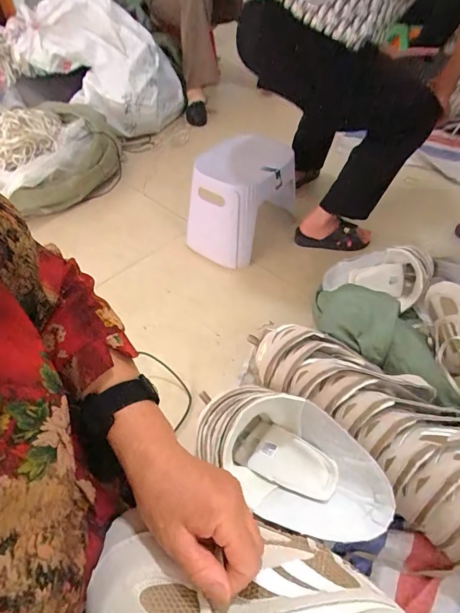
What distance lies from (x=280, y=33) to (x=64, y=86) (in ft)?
3.62

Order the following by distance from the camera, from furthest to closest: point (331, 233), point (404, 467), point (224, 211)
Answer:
1. point (331, 233)
2. point (224, 211)
3. point (404, 467)

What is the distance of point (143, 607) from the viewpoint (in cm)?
26.1

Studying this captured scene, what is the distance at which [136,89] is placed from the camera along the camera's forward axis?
53.22 inches

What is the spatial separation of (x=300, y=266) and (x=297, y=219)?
0.549 ft

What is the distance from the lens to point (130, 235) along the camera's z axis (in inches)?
44.36

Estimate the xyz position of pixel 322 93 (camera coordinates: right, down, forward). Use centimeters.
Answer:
(18.9, -43.7, 77.1)

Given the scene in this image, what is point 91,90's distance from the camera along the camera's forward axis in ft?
4.56

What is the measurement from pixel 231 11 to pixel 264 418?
1612 mm

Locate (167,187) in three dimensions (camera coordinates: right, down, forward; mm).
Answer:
(-210, -397, 1256)

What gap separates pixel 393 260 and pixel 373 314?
0.24 meters

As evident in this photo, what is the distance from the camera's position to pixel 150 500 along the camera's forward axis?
276mm

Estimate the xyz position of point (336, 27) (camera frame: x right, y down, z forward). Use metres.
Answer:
(0.174, -0.459, 0.617)

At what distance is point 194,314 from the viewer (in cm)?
94.9

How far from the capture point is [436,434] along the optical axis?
1.910ft

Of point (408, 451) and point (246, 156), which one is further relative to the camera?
point (246, 156)

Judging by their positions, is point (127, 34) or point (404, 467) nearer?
point (404, 467)

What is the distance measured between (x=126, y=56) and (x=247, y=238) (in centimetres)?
86.2

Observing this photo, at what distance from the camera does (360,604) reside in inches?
10.65

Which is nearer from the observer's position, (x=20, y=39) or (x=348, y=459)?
(x=348, y=459)

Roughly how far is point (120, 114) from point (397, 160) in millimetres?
995

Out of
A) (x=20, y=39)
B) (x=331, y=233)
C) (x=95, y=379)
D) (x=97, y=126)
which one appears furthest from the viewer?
(x=20, y=39)

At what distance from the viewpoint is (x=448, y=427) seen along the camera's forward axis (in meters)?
0.61
